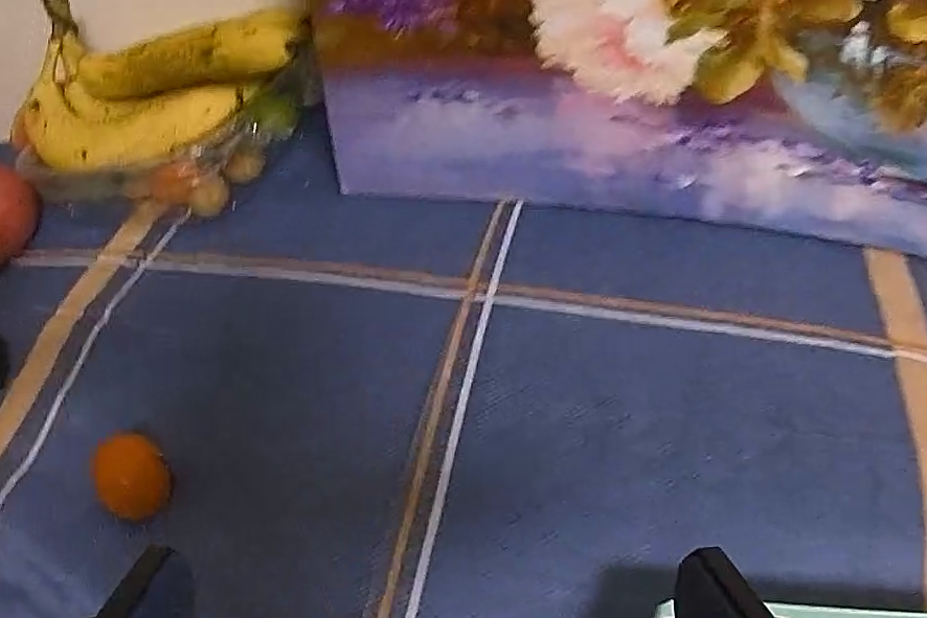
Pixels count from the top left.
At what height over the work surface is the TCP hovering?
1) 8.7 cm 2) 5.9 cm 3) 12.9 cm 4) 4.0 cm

1

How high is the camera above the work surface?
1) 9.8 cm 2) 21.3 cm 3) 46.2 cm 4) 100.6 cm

2

